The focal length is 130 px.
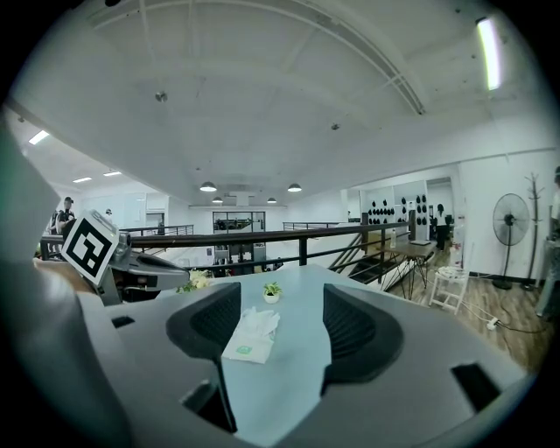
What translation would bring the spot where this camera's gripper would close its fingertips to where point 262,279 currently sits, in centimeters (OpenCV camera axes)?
(-9.8, 28.9, 63.2)

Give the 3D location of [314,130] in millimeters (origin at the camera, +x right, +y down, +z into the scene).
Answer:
(901, -2428, 3076)

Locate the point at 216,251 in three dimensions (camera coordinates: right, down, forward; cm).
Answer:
(-356.0, 166.2, 682.4)

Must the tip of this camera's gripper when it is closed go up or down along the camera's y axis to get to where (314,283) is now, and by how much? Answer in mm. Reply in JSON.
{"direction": "down", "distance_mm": 283}

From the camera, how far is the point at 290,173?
5.63 m

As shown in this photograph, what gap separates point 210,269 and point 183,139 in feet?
12.76

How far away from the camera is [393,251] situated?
125.9 cm

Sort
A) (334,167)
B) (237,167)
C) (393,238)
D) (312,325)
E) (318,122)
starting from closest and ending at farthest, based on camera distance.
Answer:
(312,325)
(393,238)
(318,122)
(334,167)
(237,167)

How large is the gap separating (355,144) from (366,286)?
407.5 cm

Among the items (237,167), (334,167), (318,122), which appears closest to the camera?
(318,122)

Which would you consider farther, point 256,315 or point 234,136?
point 234,136

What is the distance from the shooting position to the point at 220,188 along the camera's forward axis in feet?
20.64

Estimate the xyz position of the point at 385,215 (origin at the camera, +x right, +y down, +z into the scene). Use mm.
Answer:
(3905, -222, 4190)

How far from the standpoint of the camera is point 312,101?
6.925 ft

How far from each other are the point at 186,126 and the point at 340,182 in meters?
4.59

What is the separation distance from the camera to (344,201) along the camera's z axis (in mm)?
4302

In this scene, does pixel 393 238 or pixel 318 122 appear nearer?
pixel 393 238

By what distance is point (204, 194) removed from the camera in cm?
605.4

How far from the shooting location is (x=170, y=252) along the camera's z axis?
12.492 feet

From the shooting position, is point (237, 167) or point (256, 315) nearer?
point (256, 315)

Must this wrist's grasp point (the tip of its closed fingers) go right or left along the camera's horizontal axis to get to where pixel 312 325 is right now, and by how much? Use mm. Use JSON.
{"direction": "right", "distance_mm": 111}

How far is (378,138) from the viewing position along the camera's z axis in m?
2.60

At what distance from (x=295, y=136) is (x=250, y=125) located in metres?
1.28

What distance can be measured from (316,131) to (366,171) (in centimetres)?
171.8

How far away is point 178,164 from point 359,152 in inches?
230.79

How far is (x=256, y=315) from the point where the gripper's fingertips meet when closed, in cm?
36.3

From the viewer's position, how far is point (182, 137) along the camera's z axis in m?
2.70
